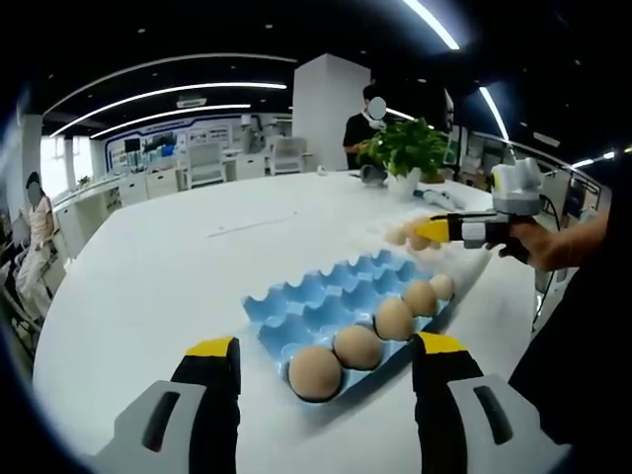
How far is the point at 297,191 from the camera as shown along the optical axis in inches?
30.86

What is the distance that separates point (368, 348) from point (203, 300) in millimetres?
225

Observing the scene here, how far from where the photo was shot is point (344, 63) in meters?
2.649

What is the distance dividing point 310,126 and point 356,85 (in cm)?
116.5

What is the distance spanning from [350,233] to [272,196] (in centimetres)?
37.5

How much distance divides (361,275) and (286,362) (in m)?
0.155

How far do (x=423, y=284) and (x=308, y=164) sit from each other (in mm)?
3144

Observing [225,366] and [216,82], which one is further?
[216,82]

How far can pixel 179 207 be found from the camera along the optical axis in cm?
60.4

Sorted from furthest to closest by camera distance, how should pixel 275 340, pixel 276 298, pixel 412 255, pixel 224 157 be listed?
1. pixel 224 157
2. pixel 412 255
3. pixel 276 298
4. pixel 275 340

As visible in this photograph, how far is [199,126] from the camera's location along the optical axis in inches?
211.69

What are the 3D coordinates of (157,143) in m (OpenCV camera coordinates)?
(-3.983, -2.320, 3.486)

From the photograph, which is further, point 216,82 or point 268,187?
point 216,82

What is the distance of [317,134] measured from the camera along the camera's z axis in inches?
122.11

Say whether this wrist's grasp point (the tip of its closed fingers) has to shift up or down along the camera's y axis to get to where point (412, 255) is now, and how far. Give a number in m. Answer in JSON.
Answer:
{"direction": "up", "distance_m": 0.025}

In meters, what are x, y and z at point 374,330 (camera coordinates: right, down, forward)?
(0.051, 0.089, 0.188)

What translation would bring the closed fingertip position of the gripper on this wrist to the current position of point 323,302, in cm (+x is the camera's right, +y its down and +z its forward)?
(0.4, 1.8, 9.8)

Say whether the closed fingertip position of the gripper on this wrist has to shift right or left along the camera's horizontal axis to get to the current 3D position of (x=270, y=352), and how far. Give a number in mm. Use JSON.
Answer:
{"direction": "left", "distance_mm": 45}

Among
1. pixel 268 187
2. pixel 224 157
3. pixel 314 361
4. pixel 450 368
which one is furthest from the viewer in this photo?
pixel 224 157

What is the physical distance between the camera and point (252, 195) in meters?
0.723

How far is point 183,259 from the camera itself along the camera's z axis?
335 millimetres

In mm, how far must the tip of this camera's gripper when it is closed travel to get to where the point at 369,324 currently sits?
84

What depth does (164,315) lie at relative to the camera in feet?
0.689

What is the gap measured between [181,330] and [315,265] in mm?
231

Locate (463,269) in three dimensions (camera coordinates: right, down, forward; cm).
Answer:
(27.6, 5.7, 34.0)

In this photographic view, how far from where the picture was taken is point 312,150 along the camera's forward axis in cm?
327.3

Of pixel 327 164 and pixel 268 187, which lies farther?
pixel 327 164
